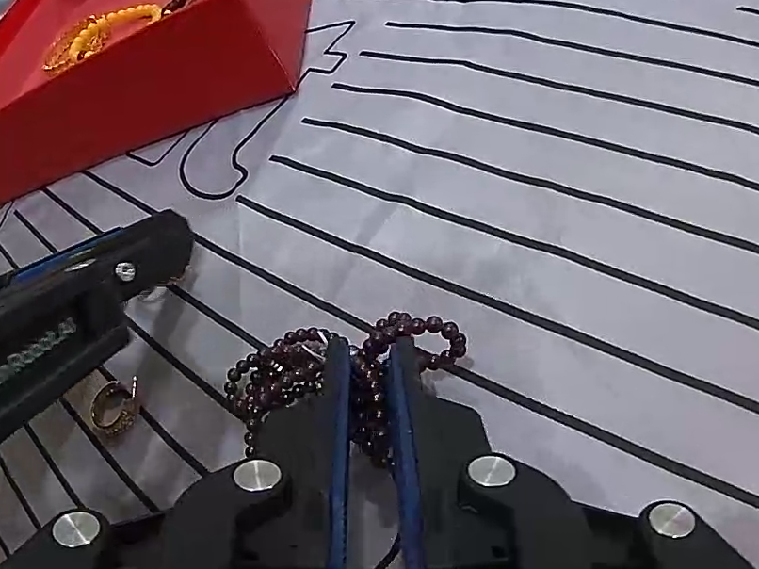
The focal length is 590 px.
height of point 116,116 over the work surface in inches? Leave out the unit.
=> 0.9
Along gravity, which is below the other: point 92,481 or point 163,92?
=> point 92,481
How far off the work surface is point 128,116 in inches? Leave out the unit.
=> 0.8
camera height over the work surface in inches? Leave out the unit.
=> 4.8
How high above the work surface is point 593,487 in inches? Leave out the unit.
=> 0.0
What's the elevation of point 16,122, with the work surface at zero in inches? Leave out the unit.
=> 1.7
